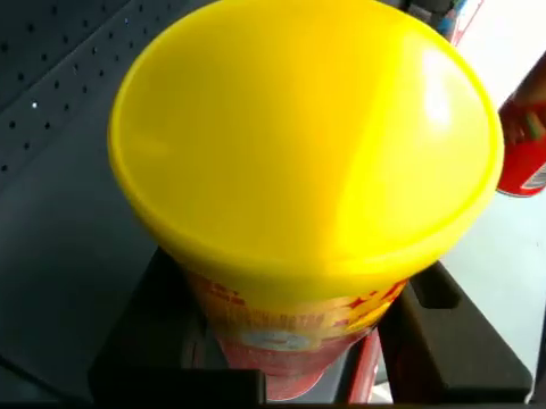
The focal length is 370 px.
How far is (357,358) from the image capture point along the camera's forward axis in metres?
0.246

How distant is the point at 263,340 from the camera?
0.080m

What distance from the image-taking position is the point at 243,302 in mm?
65

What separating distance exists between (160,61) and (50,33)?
287mm

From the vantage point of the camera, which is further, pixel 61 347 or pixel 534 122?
pixel 534 122

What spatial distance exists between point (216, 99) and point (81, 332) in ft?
0.764

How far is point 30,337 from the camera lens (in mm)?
232

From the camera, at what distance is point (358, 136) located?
2.36 inches

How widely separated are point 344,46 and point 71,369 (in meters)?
0.247

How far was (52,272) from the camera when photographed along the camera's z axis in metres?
0.257

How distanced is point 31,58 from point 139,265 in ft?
0.579

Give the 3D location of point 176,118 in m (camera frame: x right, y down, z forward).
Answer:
(-0.016, -0.014, 0.062)

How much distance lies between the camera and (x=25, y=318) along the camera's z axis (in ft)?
0.782

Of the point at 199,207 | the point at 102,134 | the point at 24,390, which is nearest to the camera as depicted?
the point at 199,207

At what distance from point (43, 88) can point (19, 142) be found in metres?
0.048

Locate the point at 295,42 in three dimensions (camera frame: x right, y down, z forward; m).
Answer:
(0.004, -0.028, 0.065)

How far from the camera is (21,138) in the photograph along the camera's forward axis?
288 mm

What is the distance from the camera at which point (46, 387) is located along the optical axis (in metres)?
0.219

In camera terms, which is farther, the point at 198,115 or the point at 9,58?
the point at 9,58

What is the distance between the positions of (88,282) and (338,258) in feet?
0.818

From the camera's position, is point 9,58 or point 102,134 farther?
point 102,134

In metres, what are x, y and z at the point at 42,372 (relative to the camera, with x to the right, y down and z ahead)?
(-0.141, 0.103, 0.223)

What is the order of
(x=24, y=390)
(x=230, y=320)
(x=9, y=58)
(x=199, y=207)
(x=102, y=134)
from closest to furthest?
(x=199, y=207) < (x=230, y=320) < (x=24, y=390) < (x=9, y=58) < (x=102, y=134)
